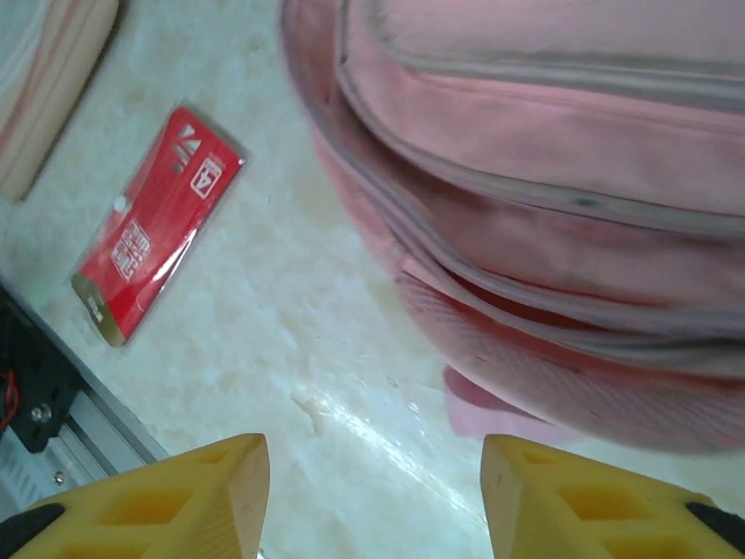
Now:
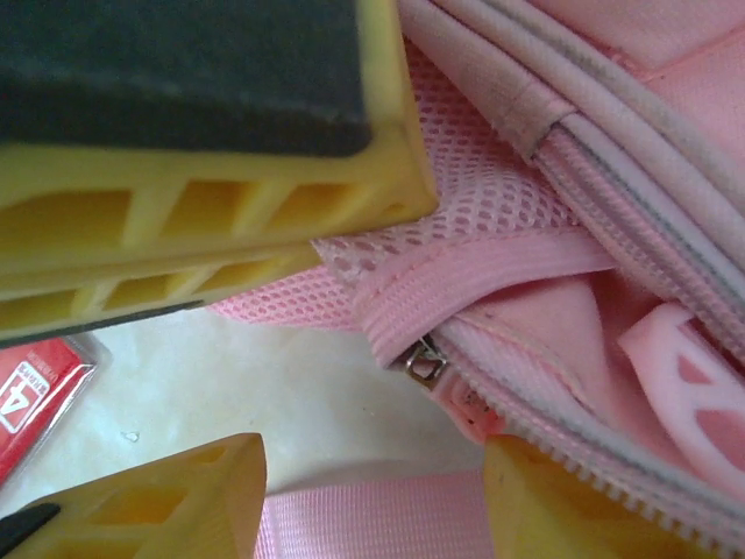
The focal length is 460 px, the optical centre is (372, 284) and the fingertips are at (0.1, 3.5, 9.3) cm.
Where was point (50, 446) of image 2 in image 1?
[222, 208]
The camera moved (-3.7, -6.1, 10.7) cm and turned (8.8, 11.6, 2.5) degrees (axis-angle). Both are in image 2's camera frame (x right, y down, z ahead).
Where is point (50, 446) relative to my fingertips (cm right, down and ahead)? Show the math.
Same point in image 1: (222, 208)
Lens distortion: small
Corrected for the turn = (222, 208) rotated by (-8.8, -11.6, -2.5) degrees = (111, 285)
Shift in y = 285 - 446 = -161 px
Pixels from centre = 285 - 284 = 1 px
Depth = (focal length × move down - pixels from centre × move ahead) / shift = (460 × (-6.1) - 1 × 10.7) / (-161) = (-2806 - 10.7) / (-161) = -2816.7 / (-161) = 17.5 cm
Right of the camera ≈ -12.5 cm
Down from the camera ≈ 6.3 cm
Offset = (right, down, depth) - fingertips = (-12.5, 6.3, 17.5) - (0.1, 3.5, 9.3) = (-12.6, 2.8, 8.2) cm
Between the fingers? no
